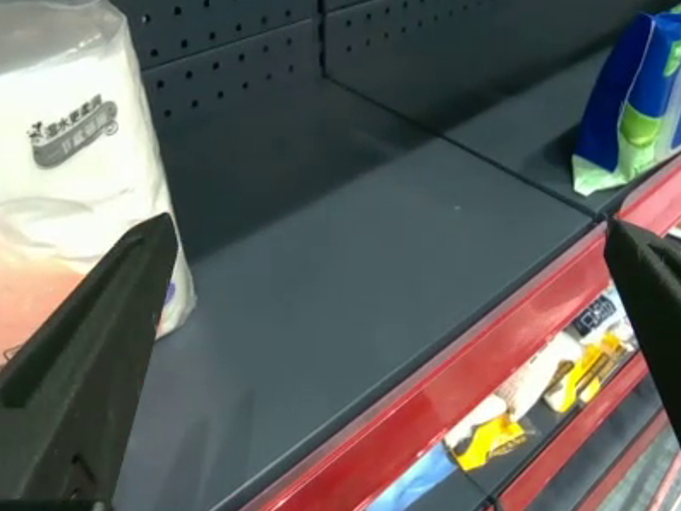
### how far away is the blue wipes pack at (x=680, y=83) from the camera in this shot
Estimated at 34 centimetres.

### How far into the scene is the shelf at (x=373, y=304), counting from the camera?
Looks like 32 centimetres.

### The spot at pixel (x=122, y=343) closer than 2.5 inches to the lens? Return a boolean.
False

